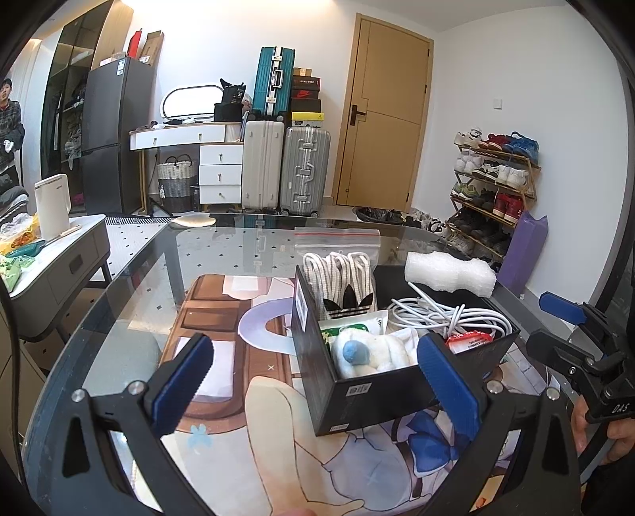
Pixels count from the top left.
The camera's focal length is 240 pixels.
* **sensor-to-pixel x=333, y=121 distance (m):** 2.03
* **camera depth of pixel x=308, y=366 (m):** 0.16
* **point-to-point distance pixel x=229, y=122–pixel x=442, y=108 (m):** 1.98
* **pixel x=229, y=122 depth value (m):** 1.51
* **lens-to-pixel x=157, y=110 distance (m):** 1.58
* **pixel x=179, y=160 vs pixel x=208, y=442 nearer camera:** pixel x=208, y=442
